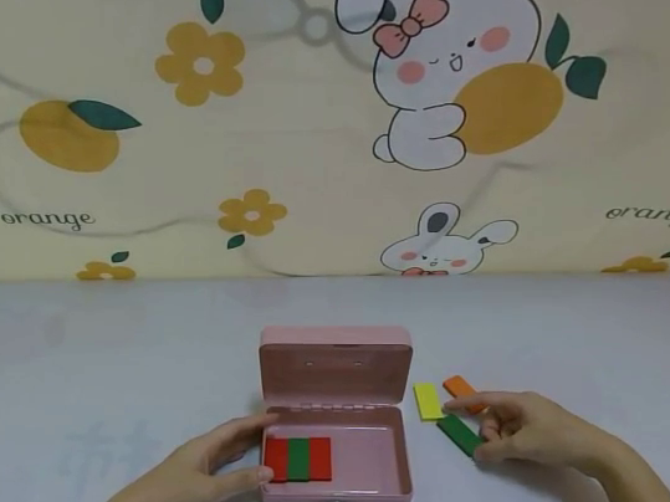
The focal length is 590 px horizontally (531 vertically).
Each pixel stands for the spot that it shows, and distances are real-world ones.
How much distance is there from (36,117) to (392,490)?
1.544ft

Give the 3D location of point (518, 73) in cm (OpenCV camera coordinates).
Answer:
(14.1, -15.2, 49.7)

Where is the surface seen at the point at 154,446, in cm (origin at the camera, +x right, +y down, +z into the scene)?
(-16.7, 20.1, 52.3)

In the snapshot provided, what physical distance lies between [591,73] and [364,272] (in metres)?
0.322

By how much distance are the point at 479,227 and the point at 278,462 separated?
1.110ft

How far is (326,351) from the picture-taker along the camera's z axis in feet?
1.658

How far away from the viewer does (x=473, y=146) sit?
553 mm

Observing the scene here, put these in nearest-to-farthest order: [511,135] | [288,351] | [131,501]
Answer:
[131,501] < [288,351] < [511,135]

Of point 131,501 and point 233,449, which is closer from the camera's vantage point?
point 131,501

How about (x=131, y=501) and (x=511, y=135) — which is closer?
(x=131, y=501)

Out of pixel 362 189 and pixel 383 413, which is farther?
pixel 362 189

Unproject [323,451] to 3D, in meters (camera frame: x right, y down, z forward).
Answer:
(-0.011, 0.199, 0.522)

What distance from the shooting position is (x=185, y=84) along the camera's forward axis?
1.570ft

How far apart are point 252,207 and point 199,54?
0.190 m

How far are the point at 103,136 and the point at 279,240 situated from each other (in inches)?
8.70

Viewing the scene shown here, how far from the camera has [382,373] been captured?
526mm

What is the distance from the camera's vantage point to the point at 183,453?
17.66 inches

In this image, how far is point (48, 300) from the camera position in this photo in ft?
2.202

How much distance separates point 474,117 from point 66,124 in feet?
1.143

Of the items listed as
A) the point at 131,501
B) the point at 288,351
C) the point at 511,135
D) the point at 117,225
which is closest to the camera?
the point at 131,501

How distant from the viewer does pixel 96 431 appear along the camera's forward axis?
0.530m

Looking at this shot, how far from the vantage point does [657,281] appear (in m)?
0.738

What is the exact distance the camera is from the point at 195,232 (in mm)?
641
